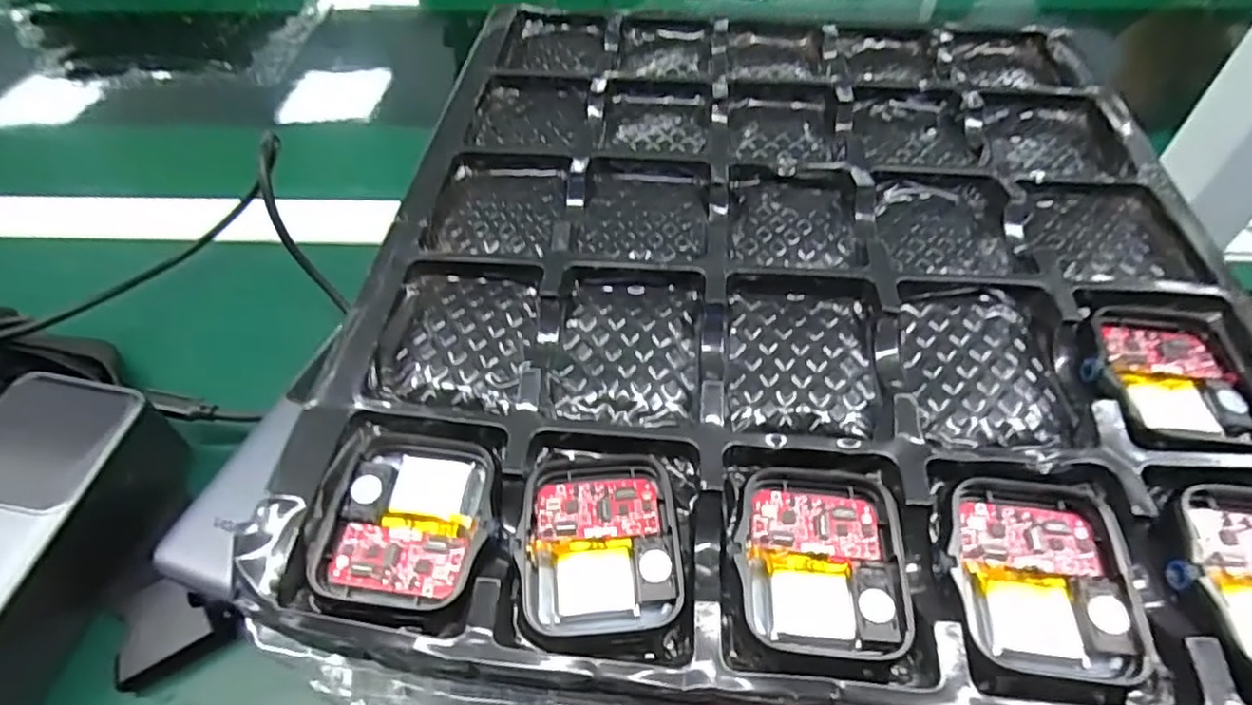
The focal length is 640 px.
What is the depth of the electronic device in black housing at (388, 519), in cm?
15.8
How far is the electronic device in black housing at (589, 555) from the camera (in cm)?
15.4
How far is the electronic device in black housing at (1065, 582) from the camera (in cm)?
14.4
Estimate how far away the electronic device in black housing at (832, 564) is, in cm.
15.0
